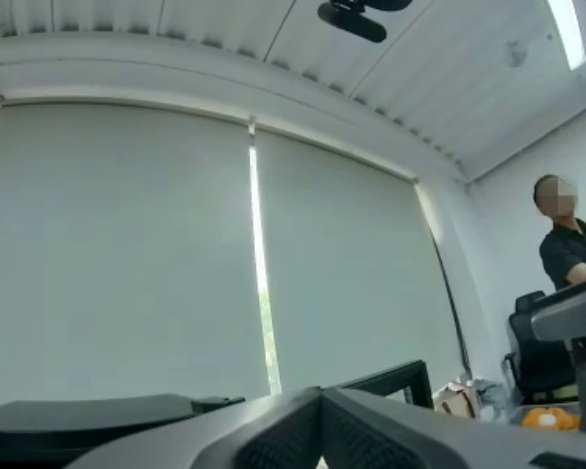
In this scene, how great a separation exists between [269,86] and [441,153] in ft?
6.874

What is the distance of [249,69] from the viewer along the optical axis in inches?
59.35

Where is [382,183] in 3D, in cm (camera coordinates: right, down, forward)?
(77.7, -46.5, 200.2)

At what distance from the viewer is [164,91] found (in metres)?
1.367

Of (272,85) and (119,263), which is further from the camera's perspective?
(272,85)

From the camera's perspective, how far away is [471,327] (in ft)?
5.472

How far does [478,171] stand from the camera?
2552 millimetres

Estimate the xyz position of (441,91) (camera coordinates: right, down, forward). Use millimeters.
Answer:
(1344, -1400, 1844)

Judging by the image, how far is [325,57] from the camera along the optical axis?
64.83 inches

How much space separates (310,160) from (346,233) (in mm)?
603

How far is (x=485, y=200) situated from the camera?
99.87 inches

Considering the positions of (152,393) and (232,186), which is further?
(232,186)

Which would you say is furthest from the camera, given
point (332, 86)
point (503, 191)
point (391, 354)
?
point (503, 191)

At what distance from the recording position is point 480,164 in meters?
2.537

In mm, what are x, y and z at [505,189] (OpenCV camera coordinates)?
(2644, -661, 2323)

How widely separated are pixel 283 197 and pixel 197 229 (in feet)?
1.785

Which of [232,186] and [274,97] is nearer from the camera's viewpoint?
[232,186]

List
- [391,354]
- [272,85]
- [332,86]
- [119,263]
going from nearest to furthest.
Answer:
1. [119,263]
2. [391,354]
3. [272,85]
4. [332,86]

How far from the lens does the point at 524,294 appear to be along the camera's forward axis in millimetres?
1903

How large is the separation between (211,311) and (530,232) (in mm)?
3291

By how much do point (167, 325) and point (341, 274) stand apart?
3.136 feet

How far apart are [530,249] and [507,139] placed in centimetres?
140.4

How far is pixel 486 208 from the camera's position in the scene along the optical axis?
8.202 feet
